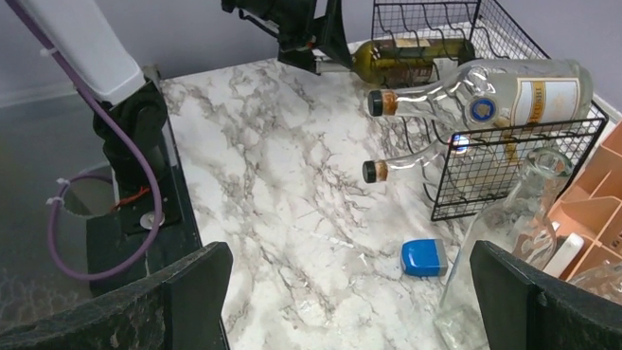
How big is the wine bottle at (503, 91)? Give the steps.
Physical span ~ 25.5 cm
Edges: (368, 104), (592, 84)
Span in pixels = sqrt((592 - 368)**2 + (104 - 84)**2) = 225 px
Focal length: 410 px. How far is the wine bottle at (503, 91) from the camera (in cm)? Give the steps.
Depth = focal length * physical span / span in pixels = 410 * 25.5 / 225 = 46.5 cm
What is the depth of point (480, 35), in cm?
90.0
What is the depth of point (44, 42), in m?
0.394
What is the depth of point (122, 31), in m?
0.695
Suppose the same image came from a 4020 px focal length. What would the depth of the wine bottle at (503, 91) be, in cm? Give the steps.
Depth = focal length * physical span / span in pixels = 4020 * 25.5 / 225 = 455.6 cm
